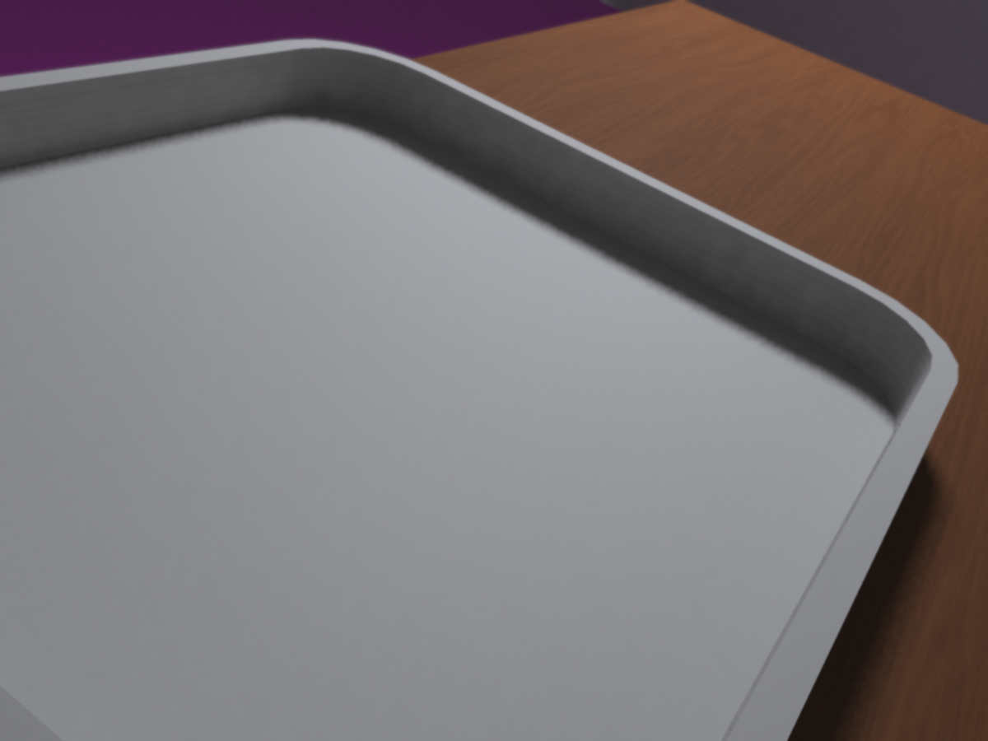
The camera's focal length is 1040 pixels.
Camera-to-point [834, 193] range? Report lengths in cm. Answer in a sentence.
That's 45.5 centimetres.
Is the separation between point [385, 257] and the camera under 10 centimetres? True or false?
false
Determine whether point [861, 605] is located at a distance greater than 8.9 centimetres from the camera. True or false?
true
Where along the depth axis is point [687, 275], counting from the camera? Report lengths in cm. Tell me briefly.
33.1 centimetres, roughly.
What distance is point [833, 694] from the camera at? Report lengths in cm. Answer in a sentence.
The depth is 19.7 centimetres.
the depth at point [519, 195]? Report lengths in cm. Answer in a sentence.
It's about 34.7 centimetres away.
